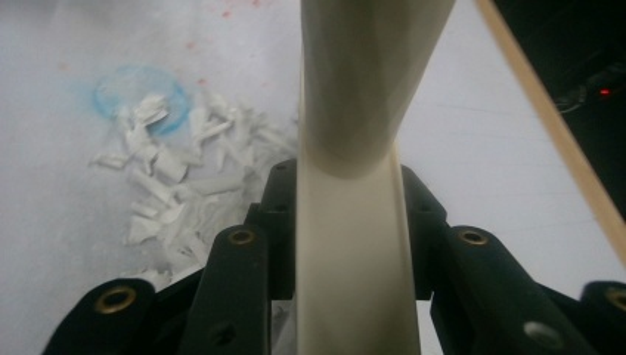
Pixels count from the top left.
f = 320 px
[request] What distance is the scraps at (174,193) from the camera at?
[reply] Looks like 161mm.
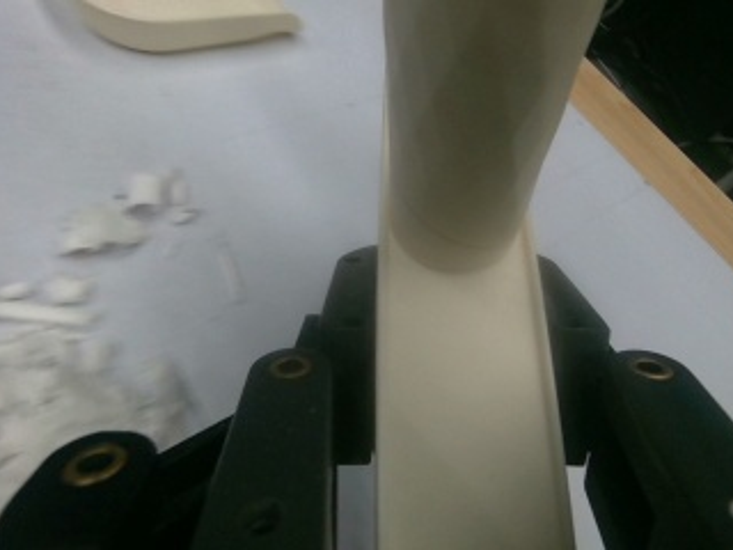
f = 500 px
[request] What distance is the scraps at (21,344) from the camera at?
[reply] Looks like 165mm.
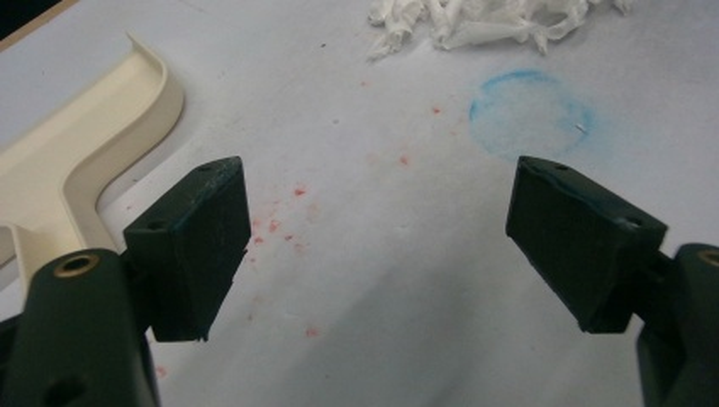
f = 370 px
[request] What distance is the point at (677,312) from the camera at?
[reply] Looks like 62mm.
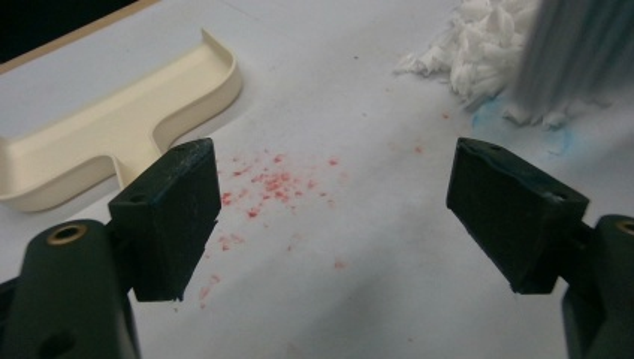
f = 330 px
[request] What distance is the paper shreds at (479,45) from the camera at?
[reply] Looks like 213mm.
